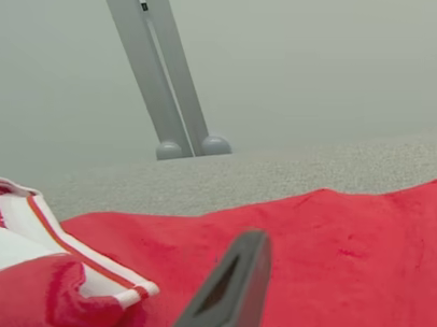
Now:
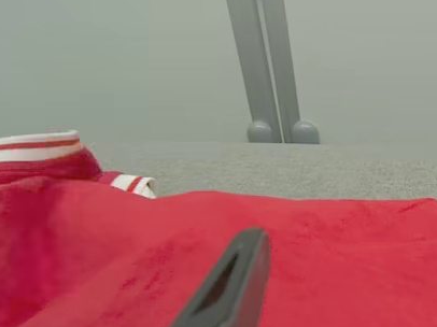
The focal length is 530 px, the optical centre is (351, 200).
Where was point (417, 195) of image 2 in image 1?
[312, 188]
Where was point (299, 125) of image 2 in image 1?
[209, 140]
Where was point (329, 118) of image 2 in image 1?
[236, 128]
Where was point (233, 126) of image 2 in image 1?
[140, 149]
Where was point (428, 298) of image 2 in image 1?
[322, 280]
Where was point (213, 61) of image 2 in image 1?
[111, 87]
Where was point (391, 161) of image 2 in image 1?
[288, 161]
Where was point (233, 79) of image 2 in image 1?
[134, 102]
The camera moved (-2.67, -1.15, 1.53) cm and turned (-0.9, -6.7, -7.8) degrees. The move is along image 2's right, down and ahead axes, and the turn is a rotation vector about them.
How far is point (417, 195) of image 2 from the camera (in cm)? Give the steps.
Match in image 1: (312, 188)
Lens distortion: small
Without the rotation = (312, 188) rotated by (0.9, 6.7, 7.8) degrees = (376, 179)
Parallax in x = 376 - 417 = -41 px
Pixels from centre = 376 - 351 = 25 px
Depth = (focal length · move right - pixels from centre · move ahead) / parallax = (530 · (-2.67) - 25 · 1.53) / (-41) = (-1415.1 - 38.25) / (-41) = -1453.35 / (-41) = 35.4 cm
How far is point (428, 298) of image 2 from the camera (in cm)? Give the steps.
Match in image 1: (322, 280)
Lens distortion: small
Without the rotation = (322, 280) rotated by (0.9, 6.7, 7.8) degrees = (374, 271)
Parallax in x = 374 - 428 = -54 px
Pixels from centre = 374 - 351 = 23 px
Depth = (focal length · move right - pixels from centre · move ahead) / parallax = (530 · (-2.67) - 23 · 1.53) / (-54) = (-1415.1 - 35.19) / (-54) = -1450.29 / (-54) = 26.9 cm
